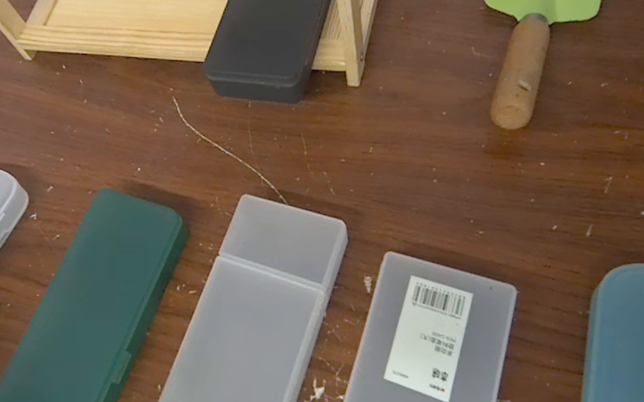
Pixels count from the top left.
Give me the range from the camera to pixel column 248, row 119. 417 mm.
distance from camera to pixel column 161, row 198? 398 mm.
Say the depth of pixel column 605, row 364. 306 mm.
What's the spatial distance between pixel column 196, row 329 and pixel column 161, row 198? 109 mm.
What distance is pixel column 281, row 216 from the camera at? 357 mm.
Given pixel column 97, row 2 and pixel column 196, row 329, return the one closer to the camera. Pixel column 196, row 329.
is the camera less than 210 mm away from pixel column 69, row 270 No.
